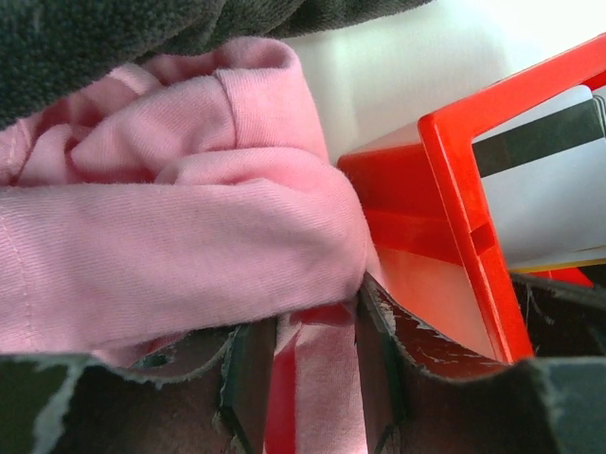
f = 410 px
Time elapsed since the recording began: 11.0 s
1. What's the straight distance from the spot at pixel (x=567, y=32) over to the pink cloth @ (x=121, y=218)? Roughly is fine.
24 cm
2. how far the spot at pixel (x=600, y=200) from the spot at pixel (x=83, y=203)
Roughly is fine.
15 cm
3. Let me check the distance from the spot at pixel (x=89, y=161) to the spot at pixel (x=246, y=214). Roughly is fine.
4 cm
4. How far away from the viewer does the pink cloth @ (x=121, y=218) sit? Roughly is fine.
9 cm
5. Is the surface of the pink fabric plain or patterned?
Plain, with no pattern
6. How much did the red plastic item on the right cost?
The photo doesn't show its price, so I can't tell.
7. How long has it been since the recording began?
It has been 11.0 s since the recording began.
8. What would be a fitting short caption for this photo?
Gripper closing on folded pink fabric
